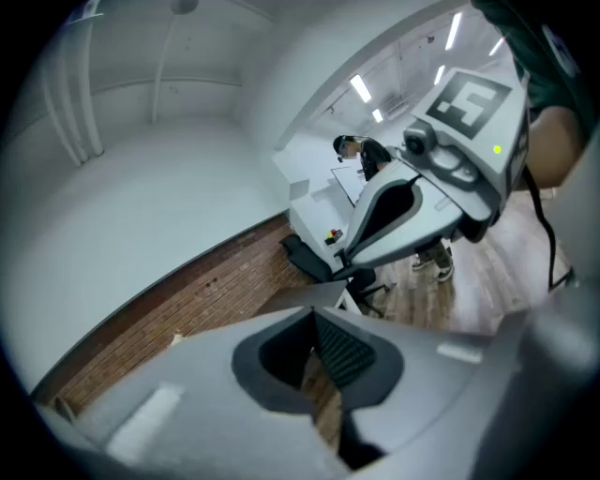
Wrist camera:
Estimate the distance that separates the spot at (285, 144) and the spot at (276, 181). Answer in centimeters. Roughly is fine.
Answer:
They're about 48 cm apart.
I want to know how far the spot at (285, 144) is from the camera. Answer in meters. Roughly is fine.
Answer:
I'd say 1.50 m.
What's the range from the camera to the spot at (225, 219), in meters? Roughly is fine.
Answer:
Around 1.09 m.
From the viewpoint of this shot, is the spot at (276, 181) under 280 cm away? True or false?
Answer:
True.
